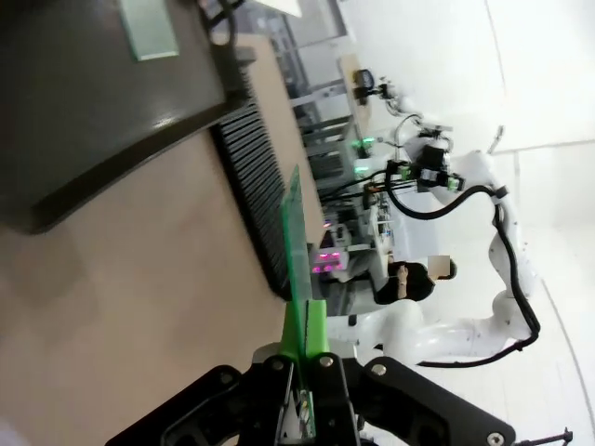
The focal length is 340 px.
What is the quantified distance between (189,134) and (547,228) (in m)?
5.00

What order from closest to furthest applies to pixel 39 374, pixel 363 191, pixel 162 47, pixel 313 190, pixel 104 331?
pixel 39 374 → pixel 104 331 → pixel 162 47 → pixel 313 190 → pixel 363 191

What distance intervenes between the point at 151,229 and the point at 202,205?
4.48 inches

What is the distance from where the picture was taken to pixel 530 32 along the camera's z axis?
110.13 inches

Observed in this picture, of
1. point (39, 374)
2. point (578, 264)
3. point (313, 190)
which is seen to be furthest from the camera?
point (578, 264)

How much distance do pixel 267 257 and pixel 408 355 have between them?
1.577 ft

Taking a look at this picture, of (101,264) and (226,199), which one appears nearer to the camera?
(101,264)

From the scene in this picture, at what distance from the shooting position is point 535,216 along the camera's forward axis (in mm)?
3874

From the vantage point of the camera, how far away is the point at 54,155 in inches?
9.95

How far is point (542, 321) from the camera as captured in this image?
281.9 cm

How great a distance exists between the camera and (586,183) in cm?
338.6

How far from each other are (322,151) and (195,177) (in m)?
2.02

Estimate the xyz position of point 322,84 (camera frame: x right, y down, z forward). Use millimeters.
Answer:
(282, -1658, 3642)

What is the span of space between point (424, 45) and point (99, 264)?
407.6 cm

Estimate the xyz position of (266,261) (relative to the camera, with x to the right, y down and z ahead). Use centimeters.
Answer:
(-5.7, 6.1, 60.8)

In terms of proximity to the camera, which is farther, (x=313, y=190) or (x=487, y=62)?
(x=487, y=62)

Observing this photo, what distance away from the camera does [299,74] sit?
3.64 metres

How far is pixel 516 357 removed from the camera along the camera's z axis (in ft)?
8.69

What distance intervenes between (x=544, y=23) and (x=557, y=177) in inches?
79.91

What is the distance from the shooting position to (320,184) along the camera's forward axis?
244.4 cm

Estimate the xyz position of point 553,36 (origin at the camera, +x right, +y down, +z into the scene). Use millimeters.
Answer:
(3066, -2289, 2694)

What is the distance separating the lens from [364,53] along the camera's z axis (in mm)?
3565

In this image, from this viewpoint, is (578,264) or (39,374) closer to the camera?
(39,374)
